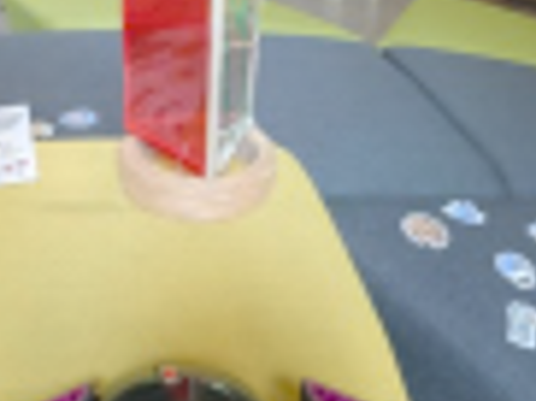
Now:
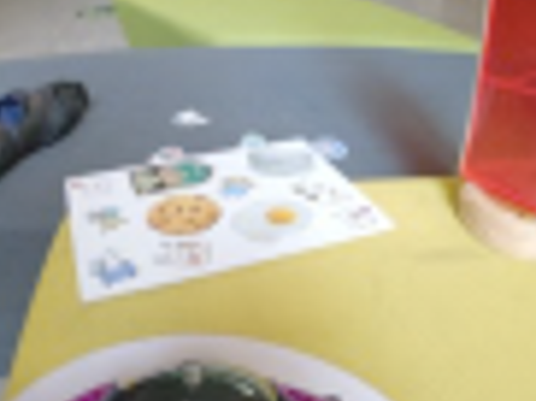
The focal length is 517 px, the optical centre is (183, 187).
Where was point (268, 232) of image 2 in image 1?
out of view
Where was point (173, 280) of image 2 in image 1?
out of view
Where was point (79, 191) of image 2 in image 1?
out of view
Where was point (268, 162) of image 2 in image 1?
out of view
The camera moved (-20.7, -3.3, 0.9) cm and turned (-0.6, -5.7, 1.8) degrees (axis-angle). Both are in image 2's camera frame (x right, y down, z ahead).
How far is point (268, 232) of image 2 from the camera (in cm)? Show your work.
Same point in image 1: out of view, so can't triangulate
Depth ≈ 34.1 cm
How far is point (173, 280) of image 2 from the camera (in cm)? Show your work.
Same point in image 1: out of view, so can't triangulate
Depth ≈ 30.8 cm
